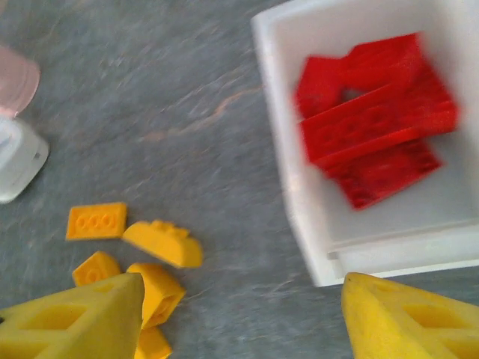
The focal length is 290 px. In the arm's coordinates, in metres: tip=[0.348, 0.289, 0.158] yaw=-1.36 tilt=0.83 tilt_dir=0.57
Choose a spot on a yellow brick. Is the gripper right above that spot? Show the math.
Yellow brick: pixel (99, 221)
Spot straight below the gripper: (311, 277)
Offset right in the image ≈ -0.198 m
Offset up in the image ≈ 0.053 m
Image right, in the arm's axes = (cos(yaw), sin(yaw)) = (cos(-1.36), sin(-1.36)) = (0.209, -0.978)
Image up, in the arm's axes = (-sin(yaw), cos(yaw)) = (0.978, 0.209)
Move = offset right × image right + offset up × image up = -0.198 × (0.209, -0.978) + 0.053 × (0.978, 0.209) = (0.010, 0.205) m
Target = tip + move = (0.348, 0.289) + (0.010, 0.205) = (0.358, 0.494) m
Distance to move = √(0.010² + 0.205²) = 0.205 m
Lined up (within 0.02 m)? 0.205 ≥ 0.02, so no
